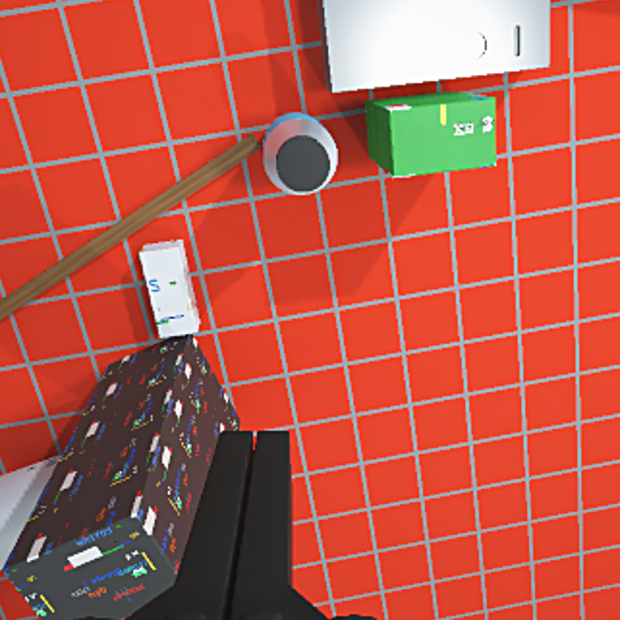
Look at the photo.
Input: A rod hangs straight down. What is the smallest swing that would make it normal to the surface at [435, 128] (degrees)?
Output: 0
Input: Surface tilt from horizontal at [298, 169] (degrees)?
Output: 0
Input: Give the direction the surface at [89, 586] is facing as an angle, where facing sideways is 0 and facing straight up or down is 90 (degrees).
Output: 90
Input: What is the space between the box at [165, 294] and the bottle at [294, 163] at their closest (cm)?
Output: 8
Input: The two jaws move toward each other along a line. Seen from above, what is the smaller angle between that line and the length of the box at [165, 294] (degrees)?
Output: 83
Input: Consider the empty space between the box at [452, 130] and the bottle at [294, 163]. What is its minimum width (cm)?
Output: 3
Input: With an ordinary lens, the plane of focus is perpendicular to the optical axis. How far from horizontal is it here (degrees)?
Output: 21
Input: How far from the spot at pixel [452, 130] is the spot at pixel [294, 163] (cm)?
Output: 9
